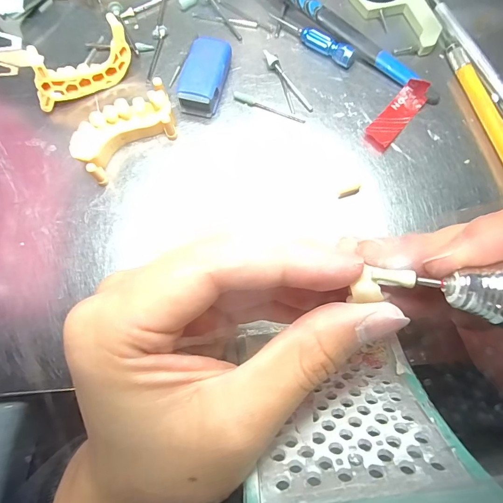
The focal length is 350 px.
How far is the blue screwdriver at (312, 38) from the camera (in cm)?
22.0
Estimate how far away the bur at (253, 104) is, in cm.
21.1
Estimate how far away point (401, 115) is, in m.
0.199
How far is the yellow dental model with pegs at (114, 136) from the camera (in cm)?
20.0
